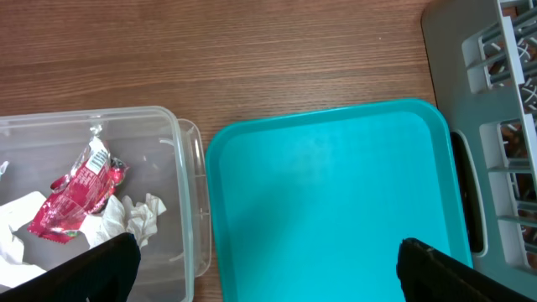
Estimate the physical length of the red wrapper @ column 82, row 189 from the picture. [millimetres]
Estimated 118 mm.

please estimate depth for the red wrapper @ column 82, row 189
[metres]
About 0.298 m.

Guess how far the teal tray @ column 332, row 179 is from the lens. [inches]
It's 13.5 in away.

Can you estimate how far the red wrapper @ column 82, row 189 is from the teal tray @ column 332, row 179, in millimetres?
Looks like 289 mm.

